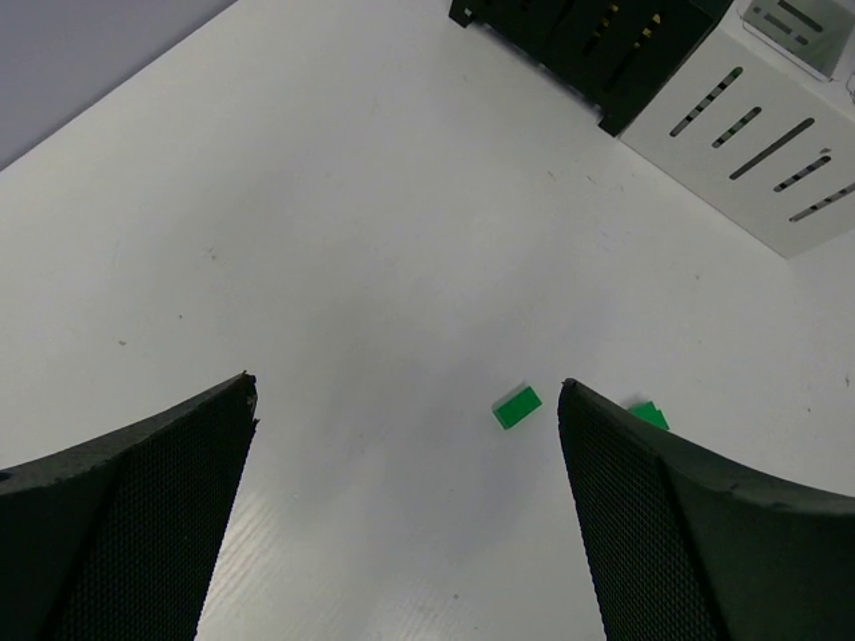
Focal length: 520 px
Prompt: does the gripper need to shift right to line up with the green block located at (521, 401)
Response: yep

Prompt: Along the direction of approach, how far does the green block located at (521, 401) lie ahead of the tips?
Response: 11.4 cm

